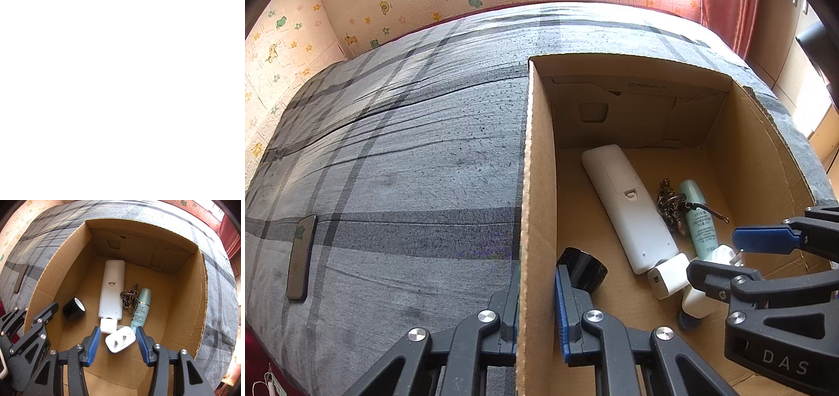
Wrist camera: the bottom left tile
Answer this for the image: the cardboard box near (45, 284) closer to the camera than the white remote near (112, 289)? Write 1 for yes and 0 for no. 1
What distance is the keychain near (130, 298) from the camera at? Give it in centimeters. The camera is 17.4 centimeters from the keychain near (130, 298).
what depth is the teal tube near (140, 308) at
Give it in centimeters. 16.1 centimeters.
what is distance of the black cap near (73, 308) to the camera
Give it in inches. Roughly 6.3 inches.
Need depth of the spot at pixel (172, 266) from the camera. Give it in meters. About 0.165 meters.
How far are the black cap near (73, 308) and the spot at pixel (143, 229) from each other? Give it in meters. Looks like 0.187 meters.
